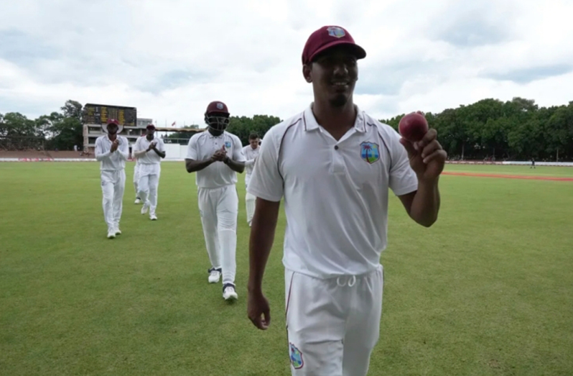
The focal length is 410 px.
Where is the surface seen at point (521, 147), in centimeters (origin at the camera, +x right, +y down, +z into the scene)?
(4050, -692, 7094)

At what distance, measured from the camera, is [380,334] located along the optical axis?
4199mm

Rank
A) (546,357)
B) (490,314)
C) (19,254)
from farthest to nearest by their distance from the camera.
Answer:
(19,254)
(490,314)
(546,357)

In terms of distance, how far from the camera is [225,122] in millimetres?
5949

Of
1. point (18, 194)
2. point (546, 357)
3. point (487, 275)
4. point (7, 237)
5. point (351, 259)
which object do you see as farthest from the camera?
point (18, 194)

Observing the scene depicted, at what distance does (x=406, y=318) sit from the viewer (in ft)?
15.2

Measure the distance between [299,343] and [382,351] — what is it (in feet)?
6.56

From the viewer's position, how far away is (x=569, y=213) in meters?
12.1

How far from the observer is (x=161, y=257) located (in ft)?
23.8

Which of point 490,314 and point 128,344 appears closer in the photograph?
point 128,344

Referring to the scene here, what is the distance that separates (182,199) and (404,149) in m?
14.1

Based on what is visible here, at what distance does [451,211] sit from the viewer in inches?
494

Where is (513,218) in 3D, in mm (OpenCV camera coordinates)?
(6134, 833, 11117)

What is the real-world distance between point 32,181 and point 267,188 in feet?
81.2

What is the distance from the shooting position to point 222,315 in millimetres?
4734

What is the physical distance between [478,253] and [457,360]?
433 centimetres

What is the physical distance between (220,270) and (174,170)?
33.3 meters

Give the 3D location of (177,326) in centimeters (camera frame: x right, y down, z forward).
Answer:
(-116, 148, 441)

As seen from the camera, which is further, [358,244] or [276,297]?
[276,297]

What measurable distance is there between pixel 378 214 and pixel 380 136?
433 mm

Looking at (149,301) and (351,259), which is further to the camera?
(149,301)

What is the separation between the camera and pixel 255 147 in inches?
455

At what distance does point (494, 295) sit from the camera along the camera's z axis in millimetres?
5383
